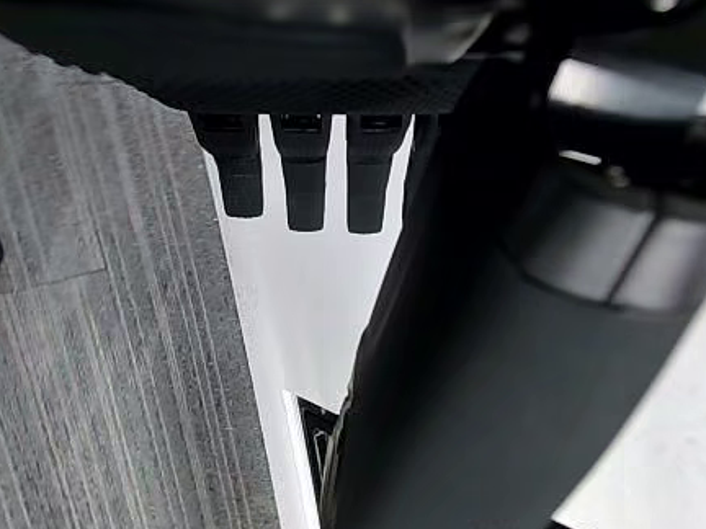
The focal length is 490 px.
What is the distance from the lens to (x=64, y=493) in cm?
55.4

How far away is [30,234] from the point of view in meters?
0.52

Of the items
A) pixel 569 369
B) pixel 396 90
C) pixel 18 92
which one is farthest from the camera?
pixel 18 92

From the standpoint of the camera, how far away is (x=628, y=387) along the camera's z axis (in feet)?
0.16

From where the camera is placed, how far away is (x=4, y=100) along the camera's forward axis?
19.48 inches

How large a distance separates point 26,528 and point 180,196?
0.42m

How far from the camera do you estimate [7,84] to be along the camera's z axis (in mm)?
495

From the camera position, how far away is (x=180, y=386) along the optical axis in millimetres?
627

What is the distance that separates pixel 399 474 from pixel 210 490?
70.1 centimetres

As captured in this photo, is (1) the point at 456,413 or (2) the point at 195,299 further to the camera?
(2) the point at 195,299

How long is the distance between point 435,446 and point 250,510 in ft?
2.46

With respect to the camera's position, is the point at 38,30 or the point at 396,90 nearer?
the point at 38,30

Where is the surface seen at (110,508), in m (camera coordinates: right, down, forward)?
(-0.296, 0.298, 0.587)

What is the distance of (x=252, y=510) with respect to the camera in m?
0.70

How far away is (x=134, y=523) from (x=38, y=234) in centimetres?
37.5

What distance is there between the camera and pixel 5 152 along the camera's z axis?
1.639 feet

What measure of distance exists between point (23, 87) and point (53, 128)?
0.158ft

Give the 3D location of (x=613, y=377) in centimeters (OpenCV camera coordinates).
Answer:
(2.5, 1.1, 4.8)

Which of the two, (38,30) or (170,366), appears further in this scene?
(170,366)

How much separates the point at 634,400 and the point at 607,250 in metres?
0.02

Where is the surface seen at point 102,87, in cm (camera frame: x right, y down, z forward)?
(-29.0, -20.5, 54.9)

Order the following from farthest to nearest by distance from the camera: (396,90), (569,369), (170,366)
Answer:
(170,366) > (396,90) > (569,369)

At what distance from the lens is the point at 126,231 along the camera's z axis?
0.58 m
